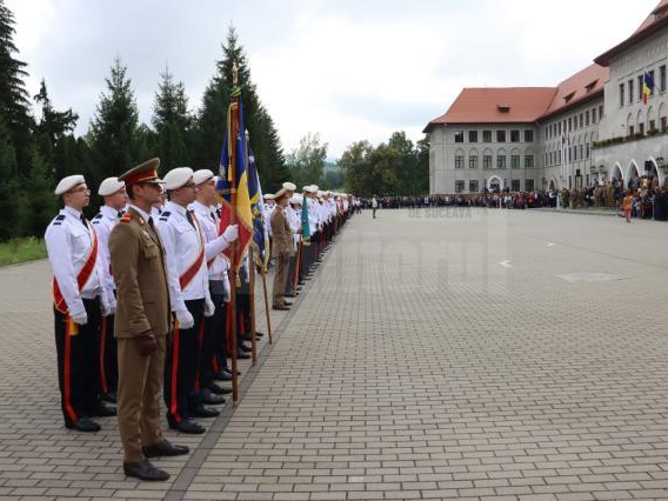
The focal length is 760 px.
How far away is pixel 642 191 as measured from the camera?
143ft

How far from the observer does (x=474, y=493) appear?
15.0 feet

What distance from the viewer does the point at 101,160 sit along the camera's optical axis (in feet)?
96.2

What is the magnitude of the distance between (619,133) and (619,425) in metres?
64.0

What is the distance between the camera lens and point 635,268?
1730 centimetres

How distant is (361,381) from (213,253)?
1.95 meters

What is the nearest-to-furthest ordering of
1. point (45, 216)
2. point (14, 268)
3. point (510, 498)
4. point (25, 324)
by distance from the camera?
point (510, 498) < point (25, 324) < point (14, 268) < point (45, 216)

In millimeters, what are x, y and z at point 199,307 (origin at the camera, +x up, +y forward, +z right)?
(-458, 6150, -1082)

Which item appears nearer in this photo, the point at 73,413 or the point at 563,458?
the point at 563,458

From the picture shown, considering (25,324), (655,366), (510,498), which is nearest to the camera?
(510,498)

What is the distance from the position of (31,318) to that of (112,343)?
18.1 ft

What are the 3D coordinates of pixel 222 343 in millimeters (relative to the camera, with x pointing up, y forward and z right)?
(-964, 7886, -1145)

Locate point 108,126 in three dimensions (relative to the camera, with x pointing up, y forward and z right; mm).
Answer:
(4761, 29418, -8640)

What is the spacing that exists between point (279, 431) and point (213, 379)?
1747mm

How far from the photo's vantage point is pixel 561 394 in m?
6.76

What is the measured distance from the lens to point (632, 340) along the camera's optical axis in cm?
912

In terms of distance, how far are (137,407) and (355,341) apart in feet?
15.6

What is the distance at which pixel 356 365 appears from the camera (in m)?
8.14

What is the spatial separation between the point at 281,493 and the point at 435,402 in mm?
2304

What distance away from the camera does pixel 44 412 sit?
655cm

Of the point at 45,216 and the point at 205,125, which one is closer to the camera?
the point at 45,216

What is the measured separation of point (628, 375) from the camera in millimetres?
7390

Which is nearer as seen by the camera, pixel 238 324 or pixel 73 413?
pixel 73 413
